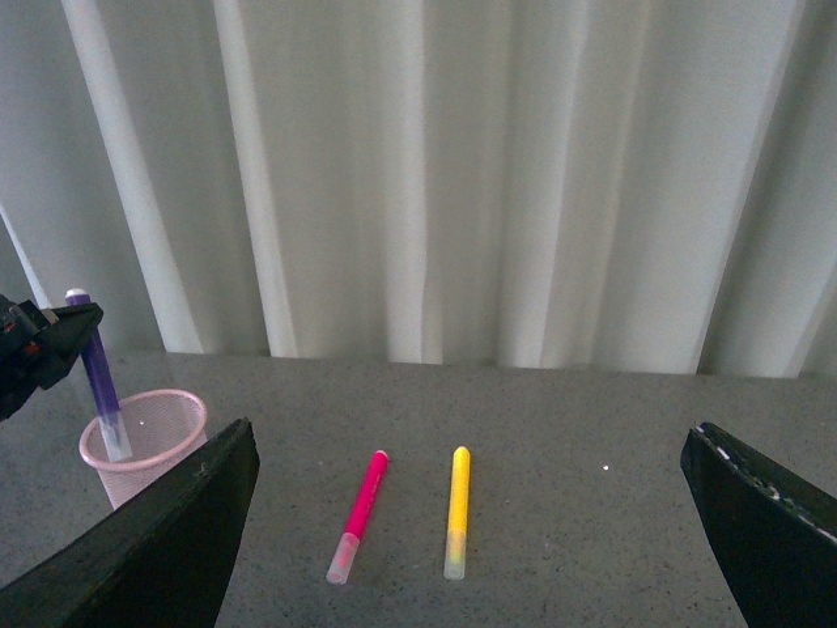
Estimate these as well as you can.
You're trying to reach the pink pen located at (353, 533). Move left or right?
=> left
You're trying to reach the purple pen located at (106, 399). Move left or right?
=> left
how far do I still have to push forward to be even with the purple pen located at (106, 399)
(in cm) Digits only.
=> 22.6
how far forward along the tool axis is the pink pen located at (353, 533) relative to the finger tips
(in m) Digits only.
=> 0.198
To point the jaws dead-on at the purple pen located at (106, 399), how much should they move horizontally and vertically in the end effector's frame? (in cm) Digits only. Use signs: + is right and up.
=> (-24.1, -17.4)
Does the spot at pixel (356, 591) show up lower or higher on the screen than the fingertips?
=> lower
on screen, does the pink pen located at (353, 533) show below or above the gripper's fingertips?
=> below
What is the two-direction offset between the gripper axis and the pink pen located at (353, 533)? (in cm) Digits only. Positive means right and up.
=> (-6.1, -28.5)
